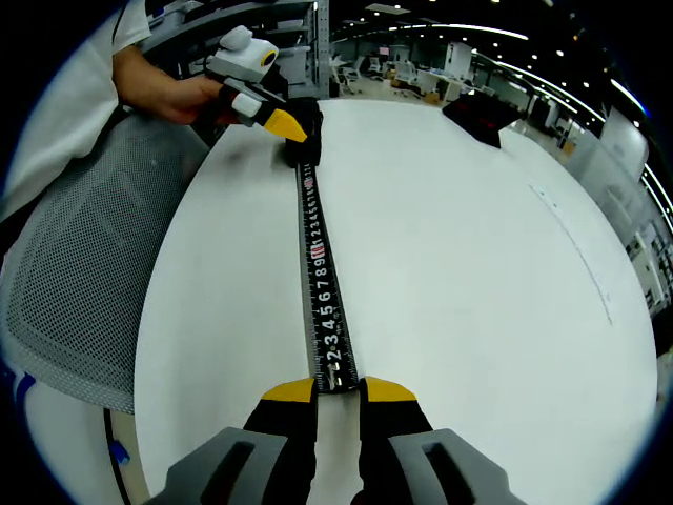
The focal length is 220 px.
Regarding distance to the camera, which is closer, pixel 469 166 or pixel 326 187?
pixel 326 187

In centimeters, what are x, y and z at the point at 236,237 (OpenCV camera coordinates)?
(-9.8, -2.8, 19.3)

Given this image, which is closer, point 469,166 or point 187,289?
point 187,289

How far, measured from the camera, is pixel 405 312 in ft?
0.512

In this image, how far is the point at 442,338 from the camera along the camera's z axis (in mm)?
145

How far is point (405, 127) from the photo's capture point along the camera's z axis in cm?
35.8

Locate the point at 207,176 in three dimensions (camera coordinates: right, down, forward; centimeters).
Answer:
(-18.9, -13.0, 25.9)

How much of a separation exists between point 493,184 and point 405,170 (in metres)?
0.151

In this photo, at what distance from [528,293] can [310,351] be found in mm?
213

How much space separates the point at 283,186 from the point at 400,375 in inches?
8.61

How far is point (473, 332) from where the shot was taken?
14.6cm

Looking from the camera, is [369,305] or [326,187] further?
[326,187]

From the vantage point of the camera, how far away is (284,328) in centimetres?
14.8

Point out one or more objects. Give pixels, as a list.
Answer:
- grey mesh chair (74,263)

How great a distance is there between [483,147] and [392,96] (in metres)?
3.727

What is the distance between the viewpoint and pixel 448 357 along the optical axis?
0.137 metres

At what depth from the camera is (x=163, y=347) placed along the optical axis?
13.0 centimetres

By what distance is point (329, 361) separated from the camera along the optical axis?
4.64 inches
